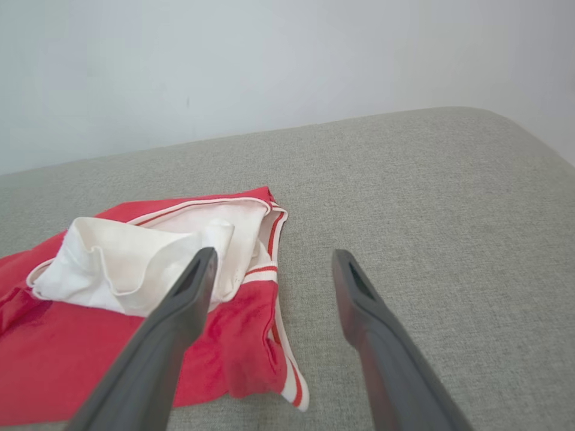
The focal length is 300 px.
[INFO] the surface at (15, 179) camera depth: 399 mm
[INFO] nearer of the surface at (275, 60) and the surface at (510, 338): the surface at (510, 338)
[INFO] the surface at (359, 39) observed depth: 490 mm
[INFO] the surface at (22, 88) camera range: 520 mm
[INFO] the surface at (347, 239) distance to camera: 224 mm
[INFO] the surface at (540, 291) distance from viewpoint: 184 mm
